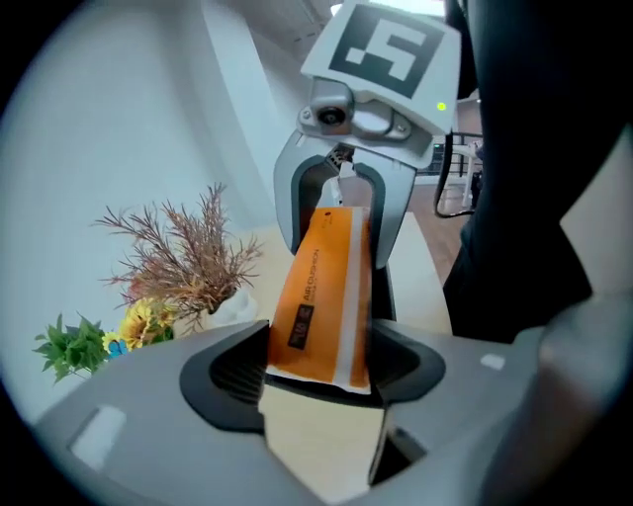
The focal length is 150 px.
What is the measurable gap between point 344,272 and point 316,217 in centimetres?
7.0

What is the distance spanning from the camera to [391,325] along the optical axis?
0.239 ft

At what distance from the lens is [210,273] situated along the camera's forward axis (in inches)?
7.87

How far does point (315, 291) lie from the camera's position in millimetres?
105

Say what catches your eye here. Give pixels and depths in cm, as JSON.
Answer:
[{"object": "box", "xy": [321, 295], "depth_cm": 10.5}]

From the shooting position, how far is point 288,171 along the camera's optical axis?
0.385 ft

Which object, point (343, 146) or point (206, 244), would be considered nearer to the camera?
point (343, 146)

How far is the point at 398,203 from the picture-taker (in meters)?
0.100

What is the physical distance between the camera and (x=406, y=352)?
47 millimetres

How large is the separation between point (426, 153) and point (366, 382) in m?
0.153

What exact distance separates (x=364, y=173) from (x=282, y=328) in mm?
123

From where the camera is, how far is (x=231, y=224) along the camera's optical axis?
941 mm

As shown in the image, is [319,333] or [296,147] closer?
[319,333]

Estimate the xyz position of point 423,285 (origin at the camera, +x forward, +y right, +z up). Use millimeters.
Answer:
(248, 206, -65)

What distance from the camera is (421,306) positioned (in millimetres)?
219

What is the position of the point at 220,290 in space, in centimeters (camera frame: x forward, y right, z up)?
(21.8, -16.1, -6.5)

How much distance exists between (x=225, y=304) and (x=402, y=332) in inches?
10.70

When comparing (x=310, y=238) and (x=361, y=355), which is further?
(x=310, y=238)
